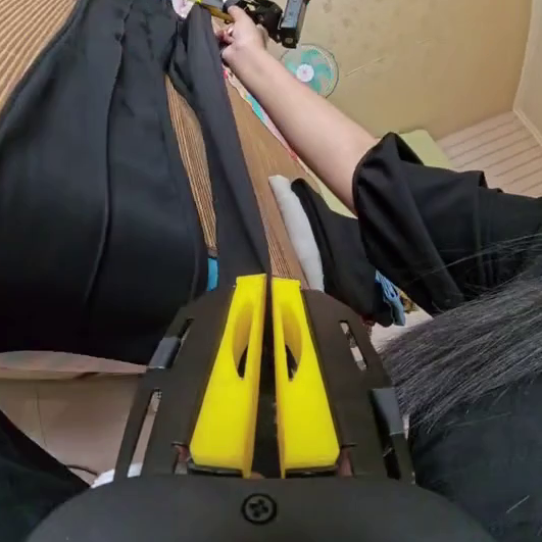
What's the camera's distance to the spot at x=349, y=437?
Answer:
That's 6 cm.
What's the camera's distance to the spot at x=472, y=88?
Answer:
That's 216 cm.
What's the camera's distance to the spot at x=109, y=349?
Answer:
That's 30 cm.
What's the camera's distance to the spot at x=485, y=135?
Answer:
That's 255 cm.
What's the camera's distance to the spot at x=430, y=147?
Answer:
That's 251 cm.
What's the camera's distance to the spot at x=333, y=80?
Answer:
That's 162 cm.
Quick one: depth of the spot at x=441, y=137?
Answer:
It's 278 cm away.
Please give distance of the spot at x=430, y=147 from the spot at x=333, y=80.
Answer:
approx 149 cm
